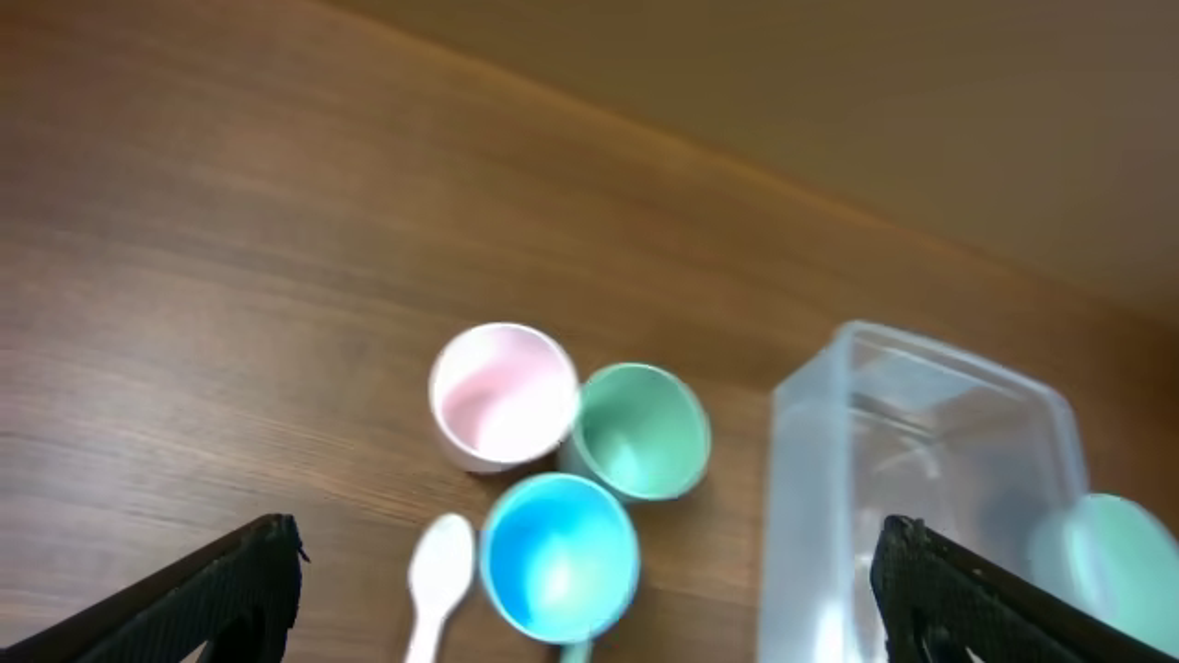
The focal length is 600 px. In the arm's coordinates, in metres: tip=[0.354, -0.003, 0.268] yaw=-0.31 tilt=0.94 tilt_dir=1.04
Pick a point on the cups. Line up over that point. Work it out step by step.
Cups: pixel (588, 564)
Going straight down, the gripper lands at: (446, 600)
Error right in the picture ≈ 0.069 m
Error up in the picture ≈ 0.018 m
Picture right, in the arm's axes = (cos(yaw), sin(yaw)) = (cos(-0.31), sin(-0.31)) = (0.952, -0.305)
Picture up, in the arm's axes = (-sin(yaw), cos(yaw)) = (0.305, 0.952)
Move = error right × picture right + error up × picture up = 0.069 × (0.952, -0.305) + 0.018 × (0.305, 0.952) = (0.071, -0.004) m
Goal = tip + move = (0.354, -0.003) + (0.071, -0.004) = (0.425, -0.007) m
Distance to move = √(0.071² + (-0.004)²) = 0.071 m
Lined up before the move (within 0.02 m)? 0.071 ≥ 0.02, so no
